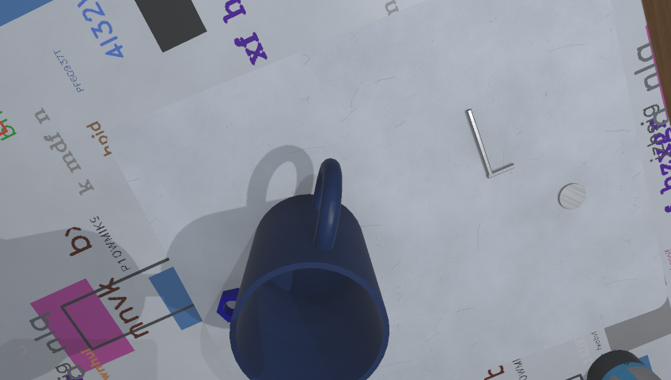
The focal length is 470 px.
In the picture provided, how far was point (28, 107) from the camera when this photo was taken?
0.288 m

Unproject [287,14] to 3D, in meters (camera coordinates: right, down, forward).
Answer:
(-0.028, -0.104, 0.282)

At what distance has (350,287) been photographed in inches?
12.40

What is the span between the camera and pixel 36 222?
309 mm

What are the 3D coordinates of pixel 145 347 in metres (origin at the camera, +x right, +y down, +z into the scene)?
(-0.136, 0.112, 0.339)

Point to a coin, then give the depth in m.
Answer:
[571,195], 0.323 m

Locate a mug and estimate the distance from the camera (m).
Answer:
[309,302], 0.321 m

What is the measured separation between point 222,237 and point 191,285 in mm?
42

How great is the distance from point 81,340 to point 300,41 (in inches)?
10.09

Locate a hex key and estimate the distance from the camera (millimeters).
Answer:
(483, 150), 309 millimeters

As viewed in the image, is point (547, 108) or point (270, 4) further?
point (547, 108)

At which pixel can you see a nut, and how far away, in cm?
[222, 303], 32.2 cm

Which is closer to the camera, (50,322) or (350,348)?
(350,348)

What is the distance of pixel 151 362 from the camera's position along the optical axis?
0.343 m

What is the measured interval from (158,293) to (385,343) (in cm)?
17.8

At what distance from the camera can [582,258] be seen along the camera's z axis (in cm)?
34.0

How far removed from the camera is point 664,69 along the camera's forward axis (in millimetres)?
697

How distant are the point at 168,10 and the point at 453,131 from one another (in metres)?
0.189

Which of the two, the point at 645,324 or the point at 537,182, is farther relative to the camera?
the point at 645,324

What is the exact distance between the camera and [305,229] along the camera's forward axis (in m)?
0.253

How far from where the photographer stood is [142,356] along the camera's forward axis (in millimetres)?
341
